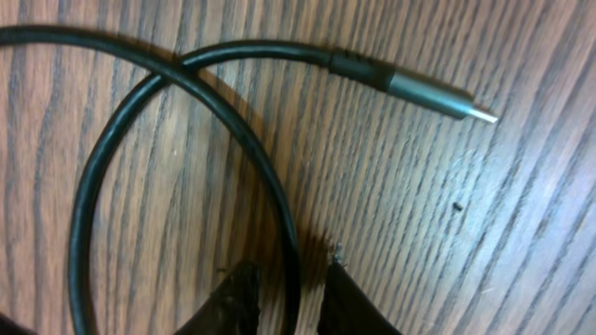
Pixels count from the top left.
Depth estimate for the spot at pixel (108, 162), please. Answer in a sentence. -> Its depth is about 9.4 cm.
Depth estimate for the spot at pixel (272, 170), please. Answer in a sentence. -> Its depth is about 9.1 cm.
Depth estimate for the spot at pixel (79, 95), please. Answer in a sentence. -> Its depth is about 8.9 cm.
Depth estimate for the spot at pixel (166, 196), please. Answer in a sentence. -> Its depth is about 9.6 cm.
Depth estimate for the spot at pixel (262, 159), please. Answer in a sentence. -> Its depth is about 8.9 cm.
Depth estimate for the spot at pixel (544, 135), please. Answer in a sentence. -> Its depth is about 8.5 cm.
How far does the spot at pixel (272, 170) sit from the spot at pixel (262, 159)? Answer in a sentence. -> I get 0.5 cm.
